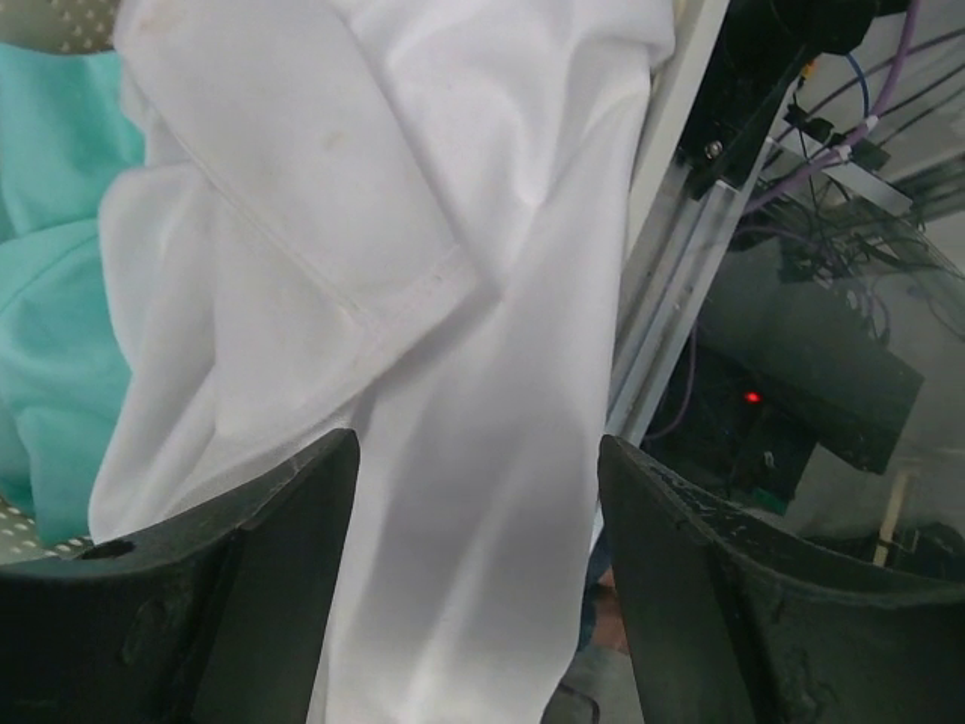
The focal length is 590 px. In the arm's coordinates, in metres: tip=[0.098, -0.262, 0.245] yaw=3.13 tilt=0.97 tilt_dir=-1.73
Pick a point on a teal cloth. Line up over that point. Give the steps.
Teal cloth: pixel (68, 139)
Spot straight below the gripper: (461, 435)
Offset right in the picture: about -0.150 m
Offset up in the picture: about 0.118 m
Picture right, in the arm's axes = (cos(yaw), sin(yaw)) = (cos(3.13), sin(3.13)) = (-1.000, 0.012)
Picture up, in the arm's axes = (-sin(yaw), cos(yaw)) = (-0.012, -1.000)
Move = offset right * picture right + offset up * picture up = -0.150 * (-1.000, 0.012) + 0.118 * (-0.012, -1.000) = (0.149, -0.120) m
New position = tip + move = (0.098, -0.262) + (0.149, -0.120) = (0.247, -0.382) m
Distance to move = sqrt(0.149^2 + (-0.120)^2) = 0.191 m
Lined up to begin with (within 0.02 m)? 0.191 >= 0.02, so no
